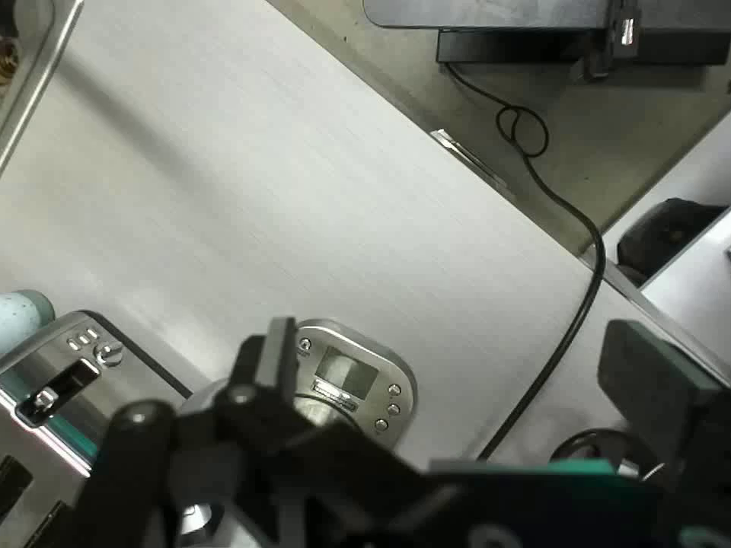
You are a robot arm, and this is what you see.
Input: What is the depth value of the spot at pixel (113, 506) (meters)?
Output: 0.084 meters, roughly.
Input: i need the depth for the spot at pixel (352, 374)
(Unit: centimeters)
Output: Its depth is about 64.4 centimeters.
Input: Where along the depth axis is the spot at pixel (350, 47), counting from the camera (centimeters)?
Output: It's 151.6 centimeters away.
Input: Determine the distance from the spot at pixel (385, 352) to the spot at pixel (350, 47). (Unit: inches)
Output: They're about 44.3 inches apart.
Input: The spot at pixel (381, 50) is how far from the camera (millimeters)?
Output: That's 1504 millimeters.
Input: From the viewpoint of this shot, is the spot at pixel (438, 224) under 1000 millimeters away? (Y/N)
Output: Y
